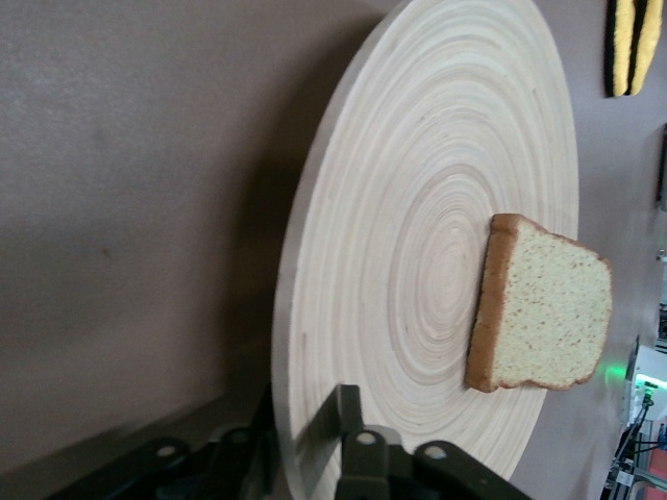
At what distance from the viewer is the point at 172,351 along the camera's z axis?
0.123m

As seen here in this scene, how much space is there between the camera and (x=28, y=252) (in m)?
0.094

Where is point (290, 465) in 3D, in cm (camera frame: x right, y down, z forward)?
(-1.4, 6.2, 11.7)

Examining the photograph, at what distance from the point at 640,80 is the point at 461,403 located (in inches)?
21.62

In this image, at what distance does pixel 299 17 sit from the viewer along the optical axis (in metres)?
0.145

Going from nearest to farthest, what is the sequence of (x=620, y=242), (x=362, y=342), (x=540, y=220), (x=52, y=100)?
(x=52, y=100) → (x=362, y=342) → (x=540, y=220) → (x=620, y=242)

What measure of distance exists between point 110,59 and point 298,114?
0.065 metres

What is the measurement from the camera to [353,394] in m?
0.149

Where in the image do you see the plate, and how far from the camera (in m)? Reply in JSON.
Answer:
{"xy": [416, 239], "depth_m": 0.199}

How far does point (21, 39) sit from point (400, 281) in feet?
0.513

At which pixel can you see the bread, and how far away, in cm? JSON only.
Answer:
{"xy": [543, 306], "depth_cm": 27.5}

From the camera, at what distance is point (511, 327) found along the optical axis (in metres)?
0.260

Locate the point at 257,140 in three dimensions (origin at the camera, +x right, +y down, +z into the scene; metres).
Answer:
(-0.027, -0.039, 0.139)

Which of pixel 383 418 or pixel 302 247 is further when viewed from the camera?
pixel 383 418

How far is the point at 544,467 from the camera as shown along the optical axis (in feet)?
1.661

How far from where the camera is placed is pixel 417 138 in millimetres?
178

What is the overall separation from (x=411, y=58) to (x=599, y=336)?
28.1 cm

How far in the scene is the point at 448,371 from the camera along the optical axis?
0.246 m
